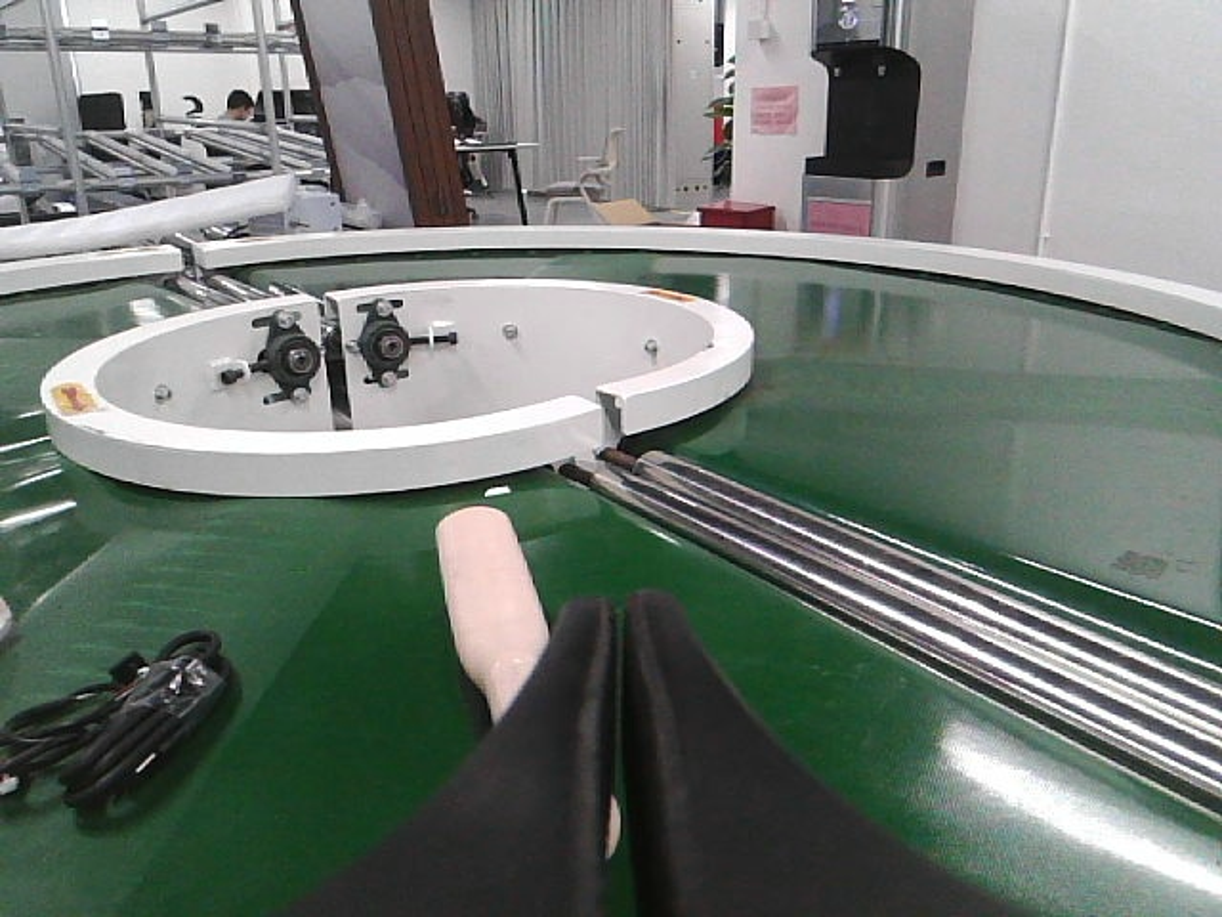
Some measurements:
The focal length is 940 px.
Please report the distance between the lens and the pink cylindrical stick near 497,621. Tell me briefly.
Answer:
0.380m or so.
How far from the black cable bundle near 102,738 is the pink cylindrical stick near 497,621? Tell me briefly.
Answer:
Around 0.163m.
